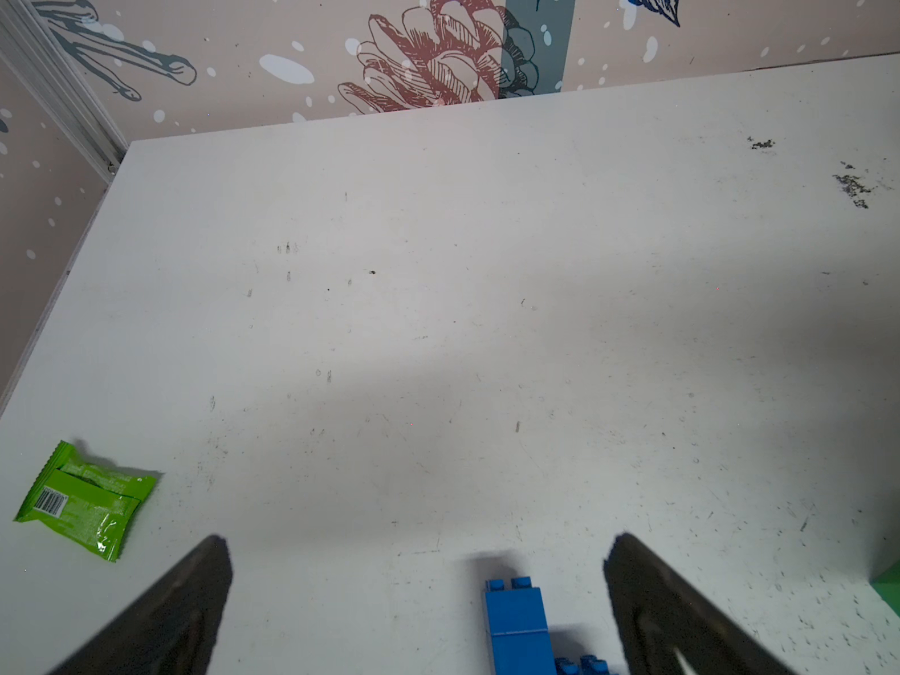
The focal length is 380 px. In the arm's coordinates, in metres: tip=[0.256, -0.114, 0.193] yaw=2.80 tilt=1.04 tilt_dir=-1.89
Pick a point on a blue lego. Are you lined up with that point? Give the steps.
Blue lego: pixel (526, 663)
Going straight down, the gripper lands at: (426, 581)
Gap right in the picture ≈ 0.052 m
Gap up in the picture ≈ -0.036 m
Picture right, in the arm's axes = (cos(yaw), sin(yaw)) = (cos(2.80), sin(2.80)) = (-0.942, 0.335)
Picture up, in the arm's axes = (-sin(yaw), cos(yaw)) = (-0.335, -0.942)
Move = gap right × picture right + gap up × picture up = 0.052 × (-0.942, 0.335) + (-0.036) × (-0.335, -0.942) = (-0.037, 0.051) m
New position = tip + move = (0.256, -0.114) + (-0.037, 0.051) = (0.219, -0.063) m
Length of the move = √((-0.037)² + 0.051²) = 0.063 m
Lined up (within 0.02 m)? 0.063 ≥ 0.02, so no
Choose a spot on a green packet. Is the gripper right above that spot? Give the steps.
Green packet: pixel (85, 500)
Going straight down, the gripper lands at: (426, 581)
Gap right in the picture ≈ -0.241 m
Gap up in the picture ≈ 0.046 m
Picture right, in the arm's axes = (cos(yaw), sin(yaw)) = (cos(2.80), sin(2.80)) = (-0.942, 0.335)
Picture up, in the arm's axes = (-sin(yaw), cos(yaw)) = (-0.335, -0.942)
Move = gap right × picture right + gap up × picture up = -0.241 × (-0.942, 0.335) + 0.046 × (-0.335, -0.942) = (0.212, -0.124) m
New position = tip + move = (0.256, -0.114) + (0.212, -0.124) = (0.468, -0.238) m
Length of the move = √(0.212² + (-0.124)²) = 0.246 m
Lined up (within 0.02 m)? 0.246 ≥ 0.02, so no
